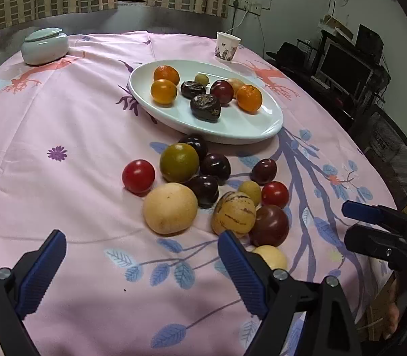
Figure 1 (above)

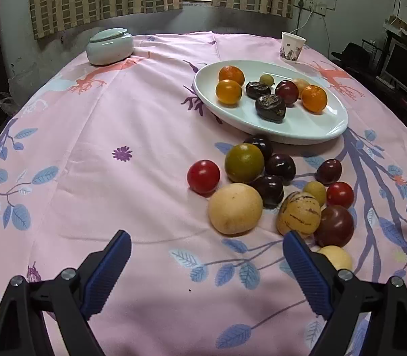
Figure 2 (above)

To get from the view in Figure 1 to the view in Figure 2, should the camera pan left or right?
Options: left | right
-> left
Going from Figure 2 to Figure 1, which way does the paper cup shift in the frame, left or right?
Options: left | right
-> left
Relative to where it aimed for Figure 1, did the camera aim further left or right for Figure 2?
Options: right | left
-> left
